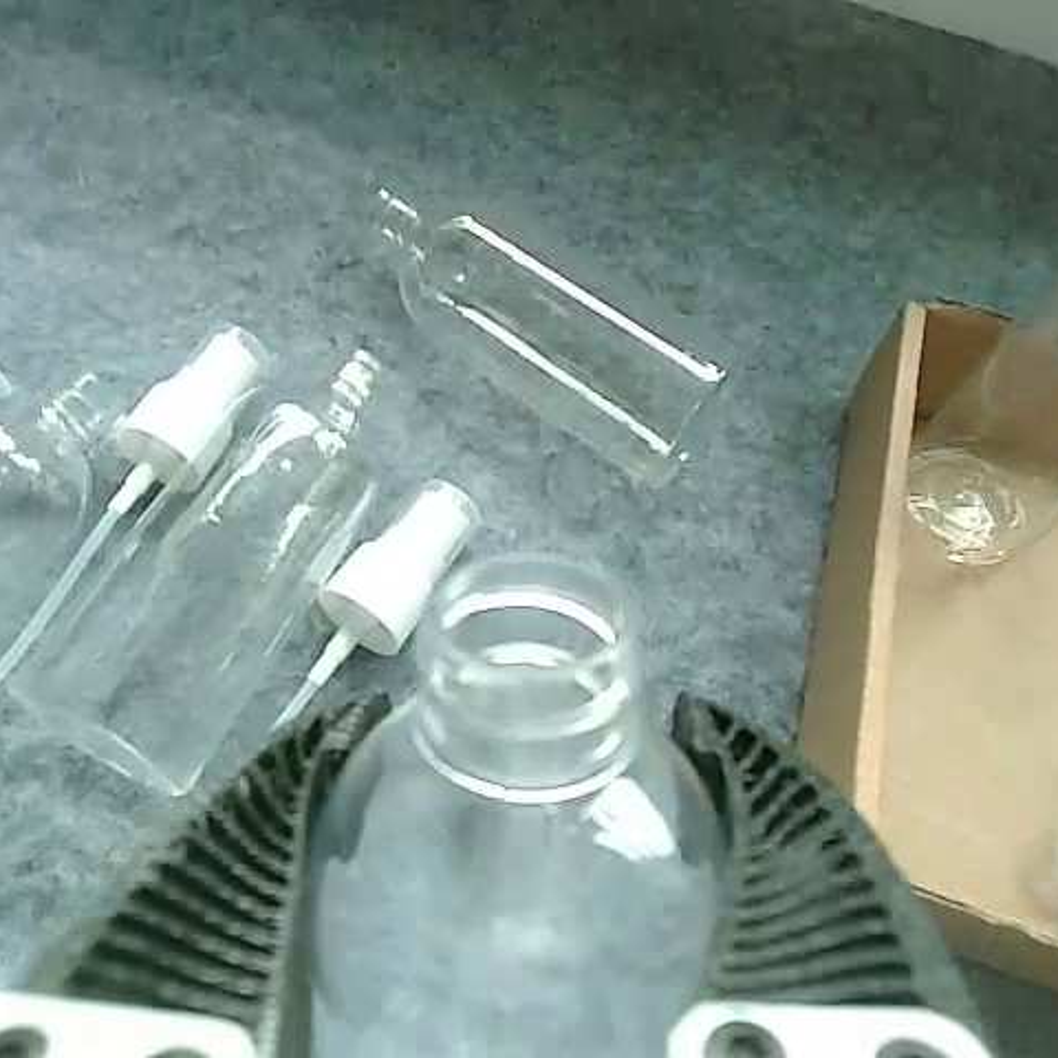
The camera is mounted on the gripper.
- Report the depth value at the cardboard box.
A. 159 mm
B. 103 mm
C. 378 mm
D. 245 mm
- D. 245 mm
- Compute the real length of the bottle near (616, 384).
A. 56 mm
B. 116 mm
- B. 116 mm
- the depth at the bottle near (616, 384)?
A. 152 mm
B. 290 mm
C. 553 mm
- B. 290 mm
